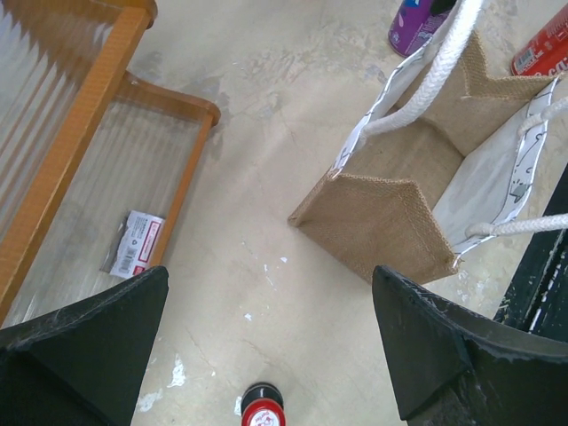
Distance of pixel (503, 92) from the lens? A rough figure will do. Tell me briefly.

The distance between the lens and pixel (503, 92) is 309 millimeters.

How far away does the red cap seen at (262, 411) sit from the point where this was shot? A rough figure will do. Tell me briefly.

The red cap seen at (262, 411) lies at roughly 272 millimeters from the camera.

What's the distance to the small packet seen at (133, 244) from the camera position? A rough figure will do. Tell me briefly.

From the lens, the small packet seen at (133, 244) is about 349 millimeters away.

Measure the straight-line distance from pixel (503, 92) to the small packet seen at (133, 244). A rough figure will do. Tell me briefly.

distance from pixel (503, 92) to the small packet seen at (133, 244) is roughly 381 millimeters

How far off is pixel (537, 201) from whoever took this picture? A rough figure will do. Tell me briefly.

The z-distance from the camera to pixel (537, 201) is 435 millimeters.

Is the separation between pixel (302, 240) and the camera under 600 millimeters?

yes

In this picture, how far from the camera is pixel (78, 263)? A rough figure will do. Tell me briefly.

Looking through the camera, pixel (78, 263) is about 359 millimeters away.

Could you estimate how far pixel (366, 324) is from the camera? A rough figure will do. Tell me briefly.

From the lens, pixel (366, 324) is about 372 millimeters away.

